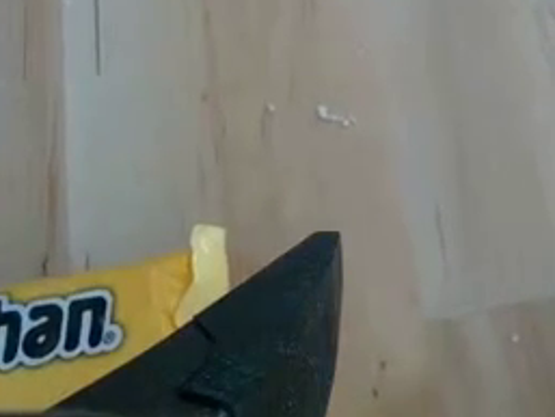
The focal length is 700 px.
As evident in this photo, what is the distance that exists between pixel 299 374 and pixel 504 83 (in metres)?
0.117

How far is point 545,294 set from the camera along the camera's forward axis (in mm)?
157

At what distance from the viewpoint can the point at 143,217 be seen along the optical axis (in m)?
0.198

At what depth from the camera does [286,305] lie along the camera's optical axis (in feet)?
0.265

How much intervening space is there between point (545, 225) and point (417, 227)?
0.031 meters

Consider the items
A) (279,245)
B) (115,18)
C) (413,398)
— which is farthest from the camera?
(115,18)

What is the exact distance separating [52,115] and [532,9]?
0.139 meters

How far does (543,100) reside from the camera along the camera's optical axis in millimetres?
167

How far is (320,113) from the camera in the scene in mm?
187

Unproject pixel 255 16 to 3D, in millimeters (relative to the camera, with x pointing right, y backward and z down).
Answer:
(-6, -202, -55)

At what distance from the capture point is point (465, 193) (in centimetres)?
16.9

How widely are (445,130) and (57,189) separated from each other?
0.109 meters

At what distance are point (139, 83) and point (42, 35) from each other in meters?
0.039

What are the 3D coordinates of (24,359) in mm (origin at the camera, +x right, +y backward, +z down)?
(-53, -167, 32)

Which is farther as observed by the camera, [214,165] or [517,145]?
[214,165]

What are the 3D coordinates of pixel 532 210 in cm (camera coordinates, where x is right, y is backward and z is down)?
(6.1, -16.2, 0.1)

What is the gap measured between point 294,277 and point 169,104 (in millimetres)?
125

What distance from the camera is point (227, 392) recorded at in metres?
0.064

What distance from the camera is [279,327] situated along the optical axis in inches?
2.97

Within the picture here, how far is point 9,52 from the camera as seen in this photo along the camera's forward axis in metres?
0.227

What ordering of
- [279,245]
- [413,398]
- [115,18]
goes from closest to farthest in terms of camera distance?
1. [413,398]
2. [279,245]
3. [115,18]

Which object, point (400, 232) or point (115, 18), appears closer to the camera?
point (400, 232)

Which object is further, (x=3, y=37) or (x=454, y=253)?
(x=3, y=37)
